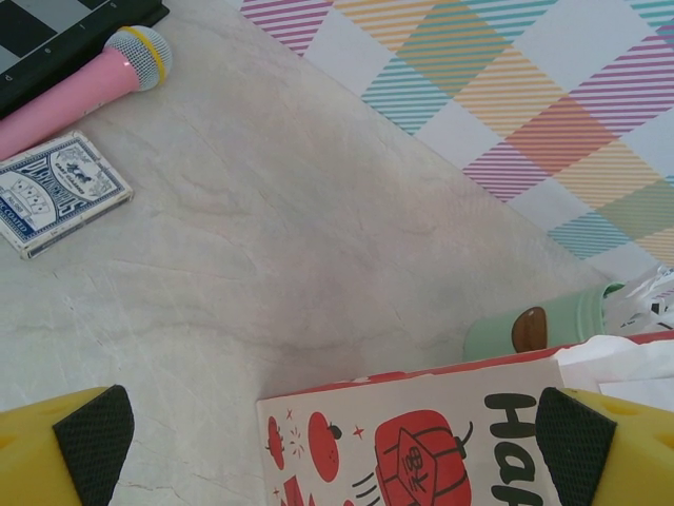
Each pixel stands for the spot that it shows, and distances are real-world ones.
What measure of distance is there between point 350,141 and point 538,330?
29.3 cm

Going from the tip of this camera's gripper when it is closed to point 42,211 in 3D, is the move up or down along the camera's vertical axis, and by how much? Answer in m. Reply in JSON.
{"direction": "up", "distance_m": 0.066}

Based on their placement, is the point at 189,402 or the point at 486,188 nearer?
the point at 189,402

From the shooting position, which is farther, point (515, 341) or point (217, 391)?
point (515, 341)

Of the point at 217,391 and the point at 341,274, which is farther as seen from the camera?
the point at 341,274

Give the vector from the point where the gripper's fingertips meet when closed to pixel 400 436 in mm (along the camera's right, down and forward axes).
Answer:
(30, 46, 89)

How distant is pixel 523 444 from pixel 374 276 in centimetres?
31.7

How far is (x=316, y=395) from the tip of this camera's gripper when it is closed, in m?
0.169

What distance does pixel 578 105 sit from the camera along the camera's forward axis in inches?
18.07

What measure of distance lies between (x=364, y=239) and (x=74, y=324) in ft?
0.927

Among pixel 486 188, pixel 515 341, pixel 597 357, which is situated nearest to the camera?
pixel 597 357

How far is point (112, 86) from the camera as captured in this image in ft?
1.124

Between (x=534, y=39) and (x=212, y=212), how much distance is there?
14.42 inches

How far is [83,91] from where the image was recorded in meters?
0.328

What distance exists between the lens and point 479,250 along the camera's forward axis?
54.5cm

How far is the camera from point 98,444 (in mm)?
82

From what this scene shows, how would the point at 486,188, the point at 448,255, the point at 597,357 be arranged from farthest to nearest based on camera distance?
1. the point at 486,188
2. the point at 448,255
3. the point at 597,357

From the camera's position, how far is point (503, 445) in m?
0.137

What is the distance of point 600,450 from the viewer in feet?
0.241

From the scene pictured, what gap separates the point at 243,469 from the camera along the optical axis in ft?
1.040

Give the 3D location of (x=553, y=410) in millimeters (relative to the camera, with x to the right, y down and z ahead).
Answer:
(48, 33, 88)

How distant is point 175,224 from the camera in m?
0.360

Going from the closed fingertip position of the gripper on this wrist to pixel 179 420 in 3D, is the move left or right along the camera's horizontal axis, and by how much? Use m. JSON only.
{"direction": "left", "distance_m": 0.114}

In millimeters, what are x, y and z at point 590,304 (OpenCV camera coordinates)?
(228, 44, 361)

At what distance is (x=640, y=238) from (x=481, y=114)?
0.312m

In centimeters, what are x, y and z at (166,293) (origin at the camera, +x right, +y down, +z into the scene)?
(-13.4, 3.2, 33.6)

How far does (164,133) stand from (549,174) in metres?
0.474
